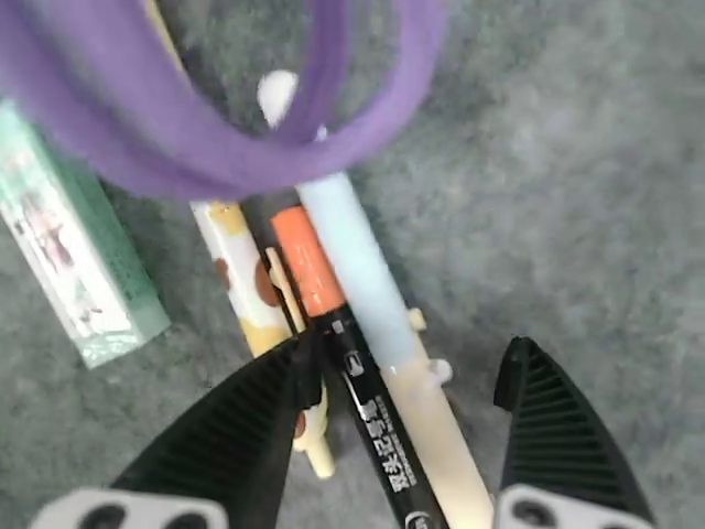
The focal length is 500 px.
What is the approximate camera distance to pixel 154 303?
127mm

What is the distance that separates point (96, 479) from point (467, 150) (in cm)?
13.3

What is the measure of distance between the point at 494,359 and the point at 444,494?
35 millimetres

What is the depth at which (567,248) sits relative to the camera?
127mm

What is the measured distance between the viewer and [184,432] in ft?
0.29

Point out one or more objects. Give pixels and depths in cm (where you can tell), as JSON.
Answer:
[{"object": "strap", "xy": [220, 120]}, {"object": "orange-black pen", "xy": [329, 330], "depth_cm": 12.1}, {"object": "light blue pen", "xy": [370, 299], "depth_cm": 11.7}]

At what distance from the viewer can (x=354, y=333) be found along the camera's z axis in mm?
121

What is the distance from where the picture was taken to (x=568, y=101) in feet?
0.41

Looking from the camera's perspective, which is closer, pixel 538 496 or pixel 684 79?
pixel 538 496

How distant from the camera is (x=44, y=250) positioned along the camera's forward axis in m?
0.11

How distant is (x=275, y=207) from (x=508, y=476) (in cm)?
8.2

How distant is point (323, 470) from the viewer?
127mm

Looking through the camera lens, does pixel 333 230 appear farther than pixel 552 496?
Yes

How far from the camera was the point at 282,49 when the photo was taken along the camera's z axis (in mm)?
124

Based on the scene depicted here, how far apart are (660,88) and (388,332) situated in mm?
90

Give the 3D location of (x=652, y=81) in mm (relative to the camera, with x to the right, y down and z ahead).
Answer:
(71, -45, 123)

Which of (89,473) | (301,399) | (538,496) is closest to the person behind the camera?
(538,496)

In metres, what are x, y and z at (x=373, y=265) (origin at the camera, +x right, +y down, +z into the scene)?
(0.003, 0.000, 0.118)
